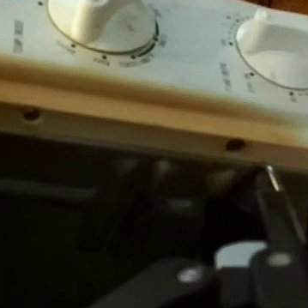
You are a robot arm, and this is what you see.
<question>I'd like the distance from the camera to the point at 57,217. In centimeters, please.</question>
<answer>Estimated at 25.4 cm.</answer>
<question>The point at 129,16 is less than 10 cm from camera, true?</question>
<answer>no</answer>
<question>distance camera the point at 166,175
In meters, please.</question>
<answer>That's 0.241 m.</answer>
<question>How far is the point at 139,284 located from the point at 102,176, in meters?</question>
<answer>Somewhere around 0.123 m.</answer>
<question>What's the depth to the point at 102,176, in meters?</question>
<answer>Around 0.239 m.</answer>
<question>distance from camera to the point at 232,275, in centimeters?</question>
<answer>13.0 cm.</answer>
